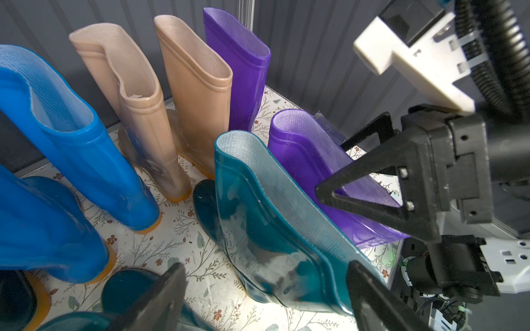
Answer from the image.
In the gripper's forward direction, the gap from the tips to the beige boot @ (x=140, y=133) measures 16 cm.
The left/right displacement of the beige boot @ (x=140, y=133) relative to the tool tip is 15 cm left.
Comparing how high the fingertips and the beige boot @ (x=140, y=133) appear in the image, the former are lower.
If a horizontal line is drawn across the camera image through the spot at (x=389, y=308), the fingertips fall above it.
